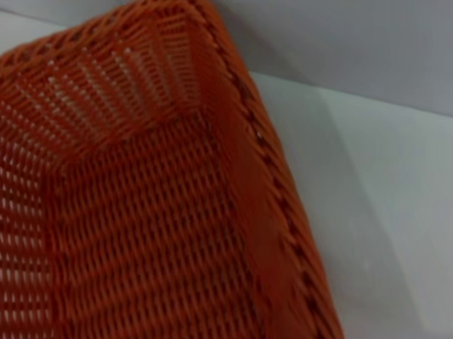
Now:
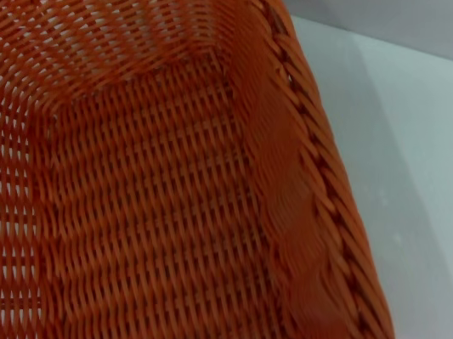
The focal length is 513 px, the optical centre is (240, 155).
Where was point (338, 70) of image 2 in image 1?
[309, 121]
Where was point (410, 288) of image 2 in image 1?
[381, 310]
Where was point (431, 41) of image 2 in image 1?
[384, 91]
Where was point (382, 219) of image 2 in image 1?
[353, 250]
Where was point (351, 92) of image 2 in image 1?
[321, 138]
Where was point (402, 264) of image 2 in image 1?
[373, 289]
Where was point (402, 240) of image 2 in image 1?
[372, 267]
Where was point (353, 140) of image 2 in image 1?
[325, 181]
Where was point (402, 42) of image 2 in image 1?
[361, 94]
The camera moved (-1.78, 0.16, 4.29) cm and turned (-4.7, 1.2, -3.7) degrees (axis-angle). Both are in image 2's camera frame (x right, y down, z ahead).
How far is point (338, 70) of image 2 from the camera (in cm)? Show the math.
Match in image 1: (309, 121)
Lens distortion: small
Without the rotation = (309, 121) rotated by (4.7, -1.2, 3.7) degrees = (302, 83)
Parallax in x = 302 - 338 = -36 px
Pixels from centre = 302 - 240 = 62 px
Depth = (focal length × move right - pixels from centre × move ahead) / parallax = (513 × (-1.78) - 62 × 4.29) / (-36) = (-913.14 - 265.98) / (-36) = -1179.12 / (-36) = 32.8 cm
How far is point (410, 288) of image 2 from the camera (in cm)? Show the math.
Match in image 1: (381, 310)
Lens distortion: small
Without the rotation = (381, 310) rotated by (4.7, -1.2, 3.7) degrees = (358, 273)
Parallax in x = 358 - 410 = -52 px
Pixels from centre = 358 - 240 = 118 px
Depth = (focal length × move right - pixels from centre × move ahead) / parallax = (513 × (-1.78) - 118 × 4.29) / (-52) = (-913.14 - 506.22) / (-52) = -1419.36 / (-52) = 27.3 cm
